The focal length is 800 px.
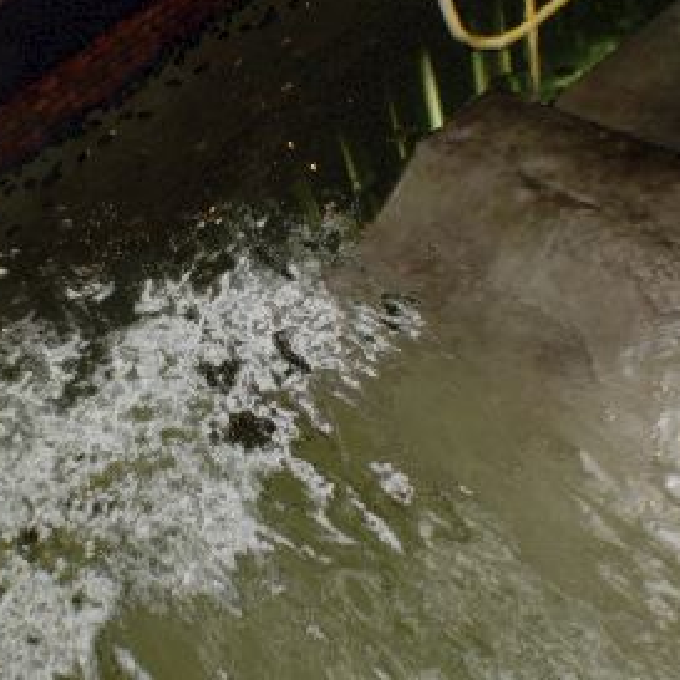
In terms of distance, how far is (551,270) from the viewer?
2845mm

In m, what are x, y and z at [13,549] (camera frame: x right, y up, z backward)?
(-3.84, -2.45, -8.90)

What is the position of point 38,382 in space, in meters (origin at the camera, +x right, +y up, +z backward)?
(-3.31, -0.46, -8.35)

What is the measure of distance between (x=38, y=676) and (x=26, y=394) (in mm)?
7273

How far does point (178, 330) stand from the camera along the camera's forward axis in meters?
9.29

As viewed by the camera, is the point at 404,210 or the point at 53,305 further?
the point at 53,305

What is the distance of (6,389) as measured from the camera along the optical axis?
10000 mm

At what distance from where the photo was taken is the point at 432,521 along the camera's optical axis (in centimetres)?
264

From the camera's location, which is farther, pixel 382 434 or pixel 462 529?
pixel 382 434

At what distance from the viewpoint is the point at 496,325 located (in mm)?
2899

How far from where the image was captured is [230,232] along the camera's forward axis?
29.7 feet

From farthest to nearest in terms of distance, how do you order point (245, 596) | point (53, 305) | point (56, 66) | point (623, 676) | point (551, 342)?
1. point (53, 305)
2. point (56, 66)
3. point (245, 596)
4. point (551, 342)
5. point (623, 676)

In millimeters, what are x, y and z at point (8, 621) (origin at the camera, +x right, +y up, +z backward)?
(-3696, -3126, -8434)

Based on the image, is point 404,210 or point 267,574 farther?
point 404,210

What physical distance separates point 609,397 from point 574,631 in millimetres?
723

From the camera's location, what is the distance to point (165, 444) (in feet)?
29.6

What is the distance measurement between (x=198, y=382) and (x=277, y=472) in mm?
6258

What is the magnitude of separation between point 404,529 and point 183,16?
6192mm

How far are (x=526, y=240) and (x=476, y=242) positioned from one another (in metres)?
0.19

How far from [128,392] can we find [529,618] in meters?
7.29

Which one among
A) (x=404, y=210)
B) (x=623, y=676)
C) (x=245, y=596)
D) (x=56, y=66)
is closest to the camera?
(x=623, y=676)

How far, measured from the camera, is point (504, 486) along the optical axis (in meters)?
2.63

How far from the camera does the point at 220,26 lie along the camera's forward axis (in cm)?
766
